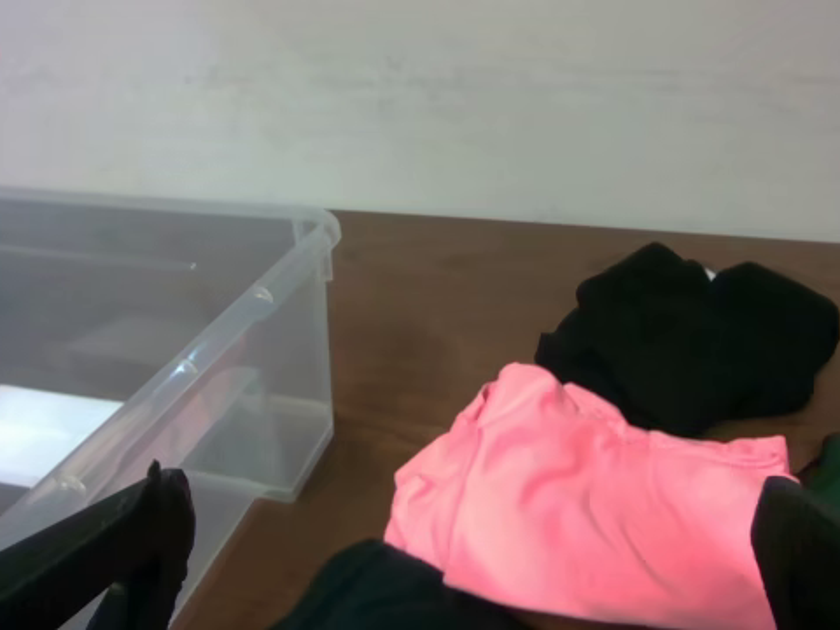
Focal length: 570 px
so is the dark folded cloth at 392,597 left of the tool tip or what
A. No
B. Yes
B
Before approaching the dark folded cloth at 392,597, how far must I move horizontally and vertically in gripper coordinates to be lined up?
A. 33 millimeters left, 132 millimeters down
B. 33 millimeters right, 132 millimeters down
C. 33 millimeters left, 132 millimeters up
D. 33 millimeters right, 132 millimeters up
A
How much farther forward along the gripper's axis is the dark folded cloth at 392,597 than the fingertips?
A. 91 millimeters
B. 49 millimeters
A
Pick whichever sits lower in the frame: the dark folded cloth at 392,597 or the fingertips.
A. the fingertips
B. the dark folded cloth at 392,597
B
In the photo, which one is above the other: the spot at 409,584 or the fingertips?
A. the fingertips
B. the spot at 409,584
A
